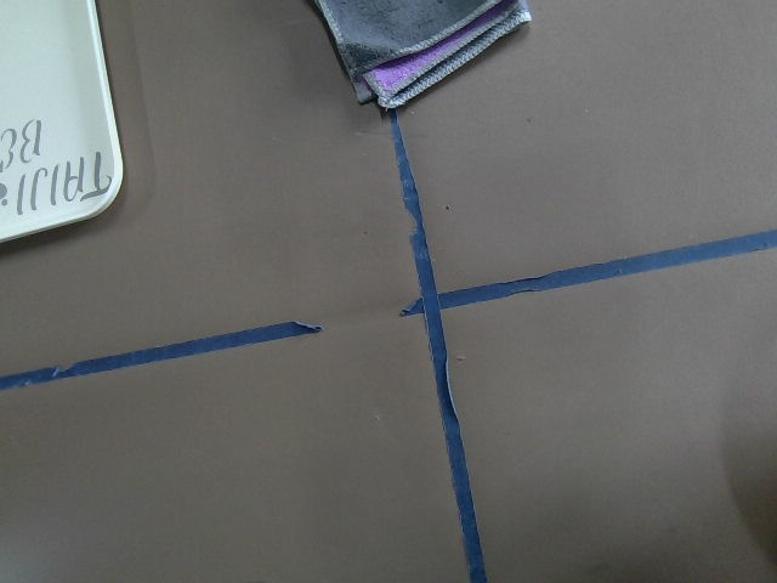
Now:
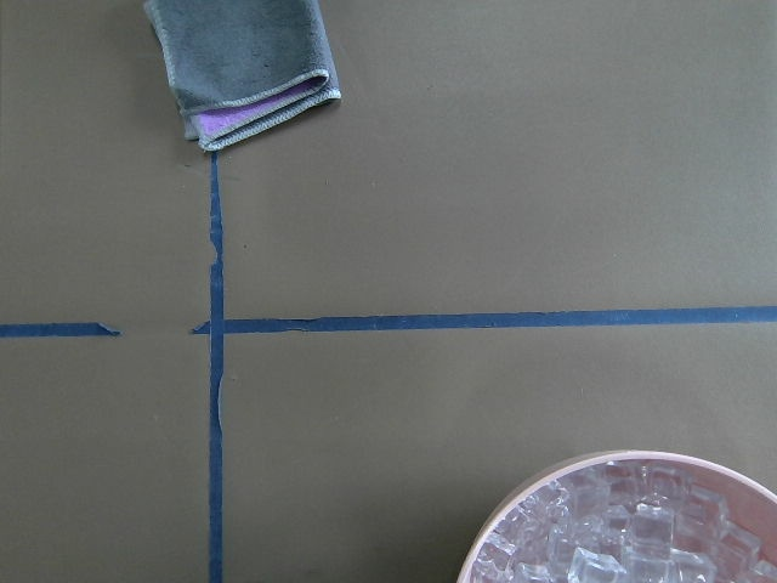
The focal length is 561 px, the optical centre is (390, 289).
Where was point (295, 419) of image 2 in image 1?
[543, 394]
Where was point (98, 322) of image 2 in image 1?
[295, 320]
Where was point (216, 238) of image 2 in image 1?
[412, 205]
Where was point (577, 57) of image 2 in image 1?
out of view
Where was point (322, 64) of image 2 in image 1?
out of view
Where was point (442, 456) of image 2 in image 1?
[733, 409]
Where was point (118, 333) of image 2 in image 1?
[319, 328]
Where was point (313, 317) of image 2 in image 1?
[543, 274]
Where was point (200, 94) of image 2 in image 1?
[375, 45]
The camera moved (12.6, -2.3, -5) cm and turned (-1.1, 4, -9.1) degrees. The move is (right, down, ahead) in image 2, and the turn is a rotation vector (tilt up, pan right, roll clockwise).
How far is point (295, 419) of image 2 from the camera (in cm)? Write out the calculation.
Match in image 1: (543, 394)
Lens distortion: small
Corrected for the turn = (543, 394) rotated by (1.1, -4, 9.1) degrees = (484, 401)
Parallax in x = 484 - 295 = 189 px
Pixels from centre = 484 - 390 = 94 px
Depth = (focal length × move right - pixels from centre × move ahead) / parallax = (561 × 12.6 - 94 × (-5)) / 189 = (7068.6 - (-470)) / 189 = 7538.6 / 189 = 39.9 cm
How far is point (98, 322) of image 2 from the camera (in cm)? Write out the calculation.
Match in image 1: (295, 320)
Lens distortion: small
Corrected for the turn = (295, 320) rotated by (1.1, -4, 9.1) degrees = (251, 291)
Parallax in x = 251 - 98 = 153 px
Pixels from centre = 251 - 390 = -139 px
Depth = (focal length × move right - pixels from centre × move ahead) / parallax = (561 × 12.6 - (-139) × (-5)) / 153 = (7068.6 - 695) / 153 = 6373.6 / 153 = 41.7 cm
